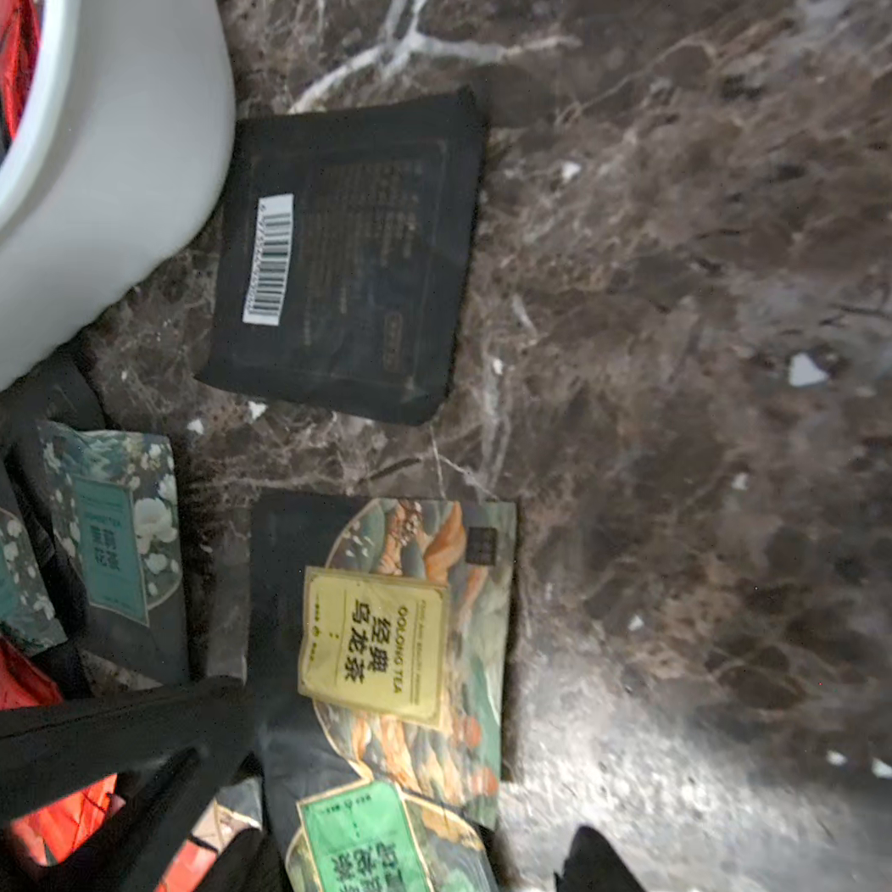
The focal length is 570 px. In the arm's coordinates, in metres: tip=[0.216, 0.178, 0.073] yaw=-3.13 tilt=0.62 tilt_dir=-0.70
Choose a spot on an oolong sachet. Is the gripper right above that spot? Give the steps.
Oolong sachet: at (378, 633)
Where the gripper would land: (527, 707)
Error right in the image ≈ -0.046 m
Error up in the image ≈ 0.014 m
Image right, in the arm's axes = (cos(yaw), sin(yaw)) = (cos(-3.13), sin(-3.13)) = (-1.000, -0.012)
Image up, in the arm's axes = (-sin(yaw), cos(yaw)) = (0.012, -1.000)
Move = error right × image right + error up × image up = -0.046 × (-1.000, -0.012) + 0.014 × (0.012, -1.000) = (0.046, -0.013) m
New position = tip + move = (0.216, 0.178) + (0.046, -0.013) = (0.262, 0.165) m
Distance to move = √(0.046² + (-0.013)²) = 0.048 m
Lined up (within 0.02 m)? 0.048 ≥ 0.02, so no
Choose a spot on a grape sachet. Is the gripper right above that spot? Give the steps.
Grape sachet: at (387, 881)
Where the gripper would land: (527, 707)
Error right in the image ≈ -0.040 m
Error up in the image ≈ -0.056 m
Image right, in the arm's axes = (cos(yaw), sin(yaw)) = (cos(-3.13), sin(-3.13)) = (-1.000, -0.012)
Image up, in the arm's axes = (-sin(yaw), cos(yaw)) = (0.012, -1.000)
Move = error right × image right + error up × image up = -0.040 × (-1.000, -0.012) + (-0.056) × (0.012, -1.000) = (0.039, 0.056) m
New position = tip + move = (0.216, 0.178) + (0.039, 0.056) = (0.255, 0.234) m
Distance to move = √(0.039² + 0.056²) = 0.068 m
Lined up (within 0.02 m)? 0.068 ≥ 0.02, so no
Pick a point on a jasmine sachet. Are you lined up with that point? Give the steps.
Jasmine sachet: at (115, 547)
Where the gripper would land: (527, 707)
Error right in the image ≈ -0.151 m
Error up in the image ≈ 0.032 m
Image right, in the arm's axes = (cos(yaw), sin(yaw)) = (cos(-3.13), sin(-3.13)) = (-1.000, -0.012)
Image up, in the arm's axes = (-sin(yaw), cos(yaw)) = (0.012, -1.000)
Move = error right × image right + error up × image up = -0.151 × (-1.000, -0.012) + 0.032 × (0.012, -1.000) = (0.151, -0.030) m
New position = tip + move = (0.216, 0.178) + (0.151, -0.030) = (0.367, 0.148) m
Distance to move = √(0.151² + (-0.030)²) = 0.154 m
Lined up (within 0.02 m)? 0.154 ≥ 0.02, so no
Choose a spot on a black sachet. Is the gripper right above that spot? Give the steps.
Black sachet: at (344, 257)
Where the gripper would land: (527, 707)
Error right in the image ≈ -0.055 m
Error up in the image ≈ 0.116 m
Image right, in the arm's axes = (cos(yaw), sin(yaw)) = (cos(-3.13), sin(-3.13)) = (-1.000, -0.012)
Image up, in the arm's axes = (-sin(yaw), cos(yaw)) = (0.012, -1.000)
Move = error right × image right + error up × image up = -0.055 × (-1.000, -0.012) + 0.116 × (0.012, -1.000) = (0.056, -0.115) m
New position = tip + move = (0.216, 0.178) + (0.056, -0.115) = (0.272, 0.063) m
Distance to move = √(0.056² + (-0.115)²) = 0.128 m
Lined up (within 0.02 m)? 0.128 ≥ 0.02, so no
